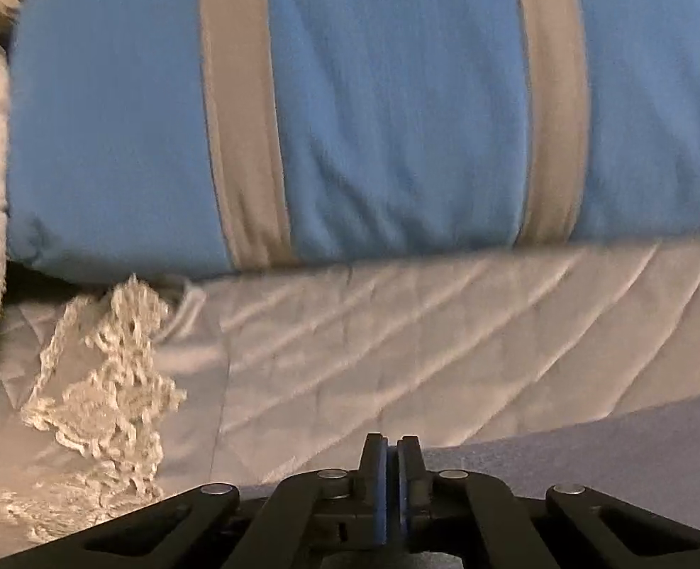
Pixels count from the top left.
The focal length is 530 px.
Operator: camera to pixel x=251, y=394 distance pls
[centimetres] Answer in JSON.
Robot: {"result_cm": 27.4}
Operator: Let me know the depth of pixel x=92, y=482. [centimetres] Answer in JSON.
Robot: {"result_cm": 21.1}
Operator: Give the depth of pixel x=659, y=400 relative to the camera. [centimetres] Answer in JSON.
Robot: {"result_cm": 22.1}
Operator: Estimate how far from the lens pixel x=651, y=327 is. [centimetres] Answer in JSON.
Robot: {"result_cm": 26.9}
